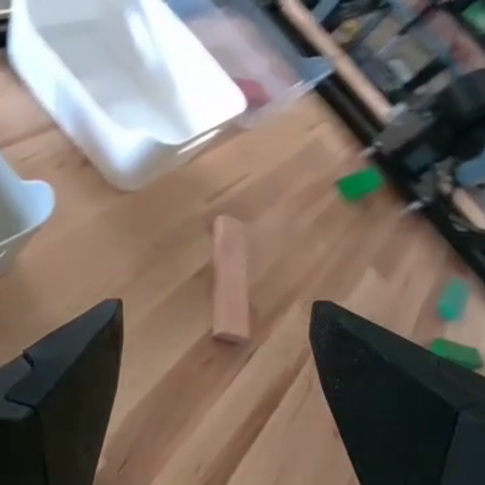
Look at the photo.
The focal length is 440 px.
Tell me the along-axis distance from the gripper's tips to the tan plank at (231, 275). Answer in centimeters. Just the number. 26.4
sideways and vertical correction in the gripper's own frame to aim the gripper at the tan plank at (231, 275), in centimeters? right: 3.0, down: 10.3
